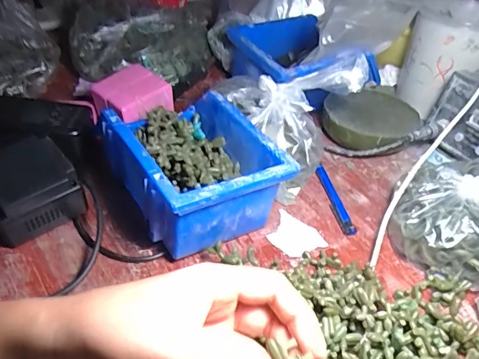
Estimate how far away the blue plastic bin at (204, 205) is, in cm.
39.4
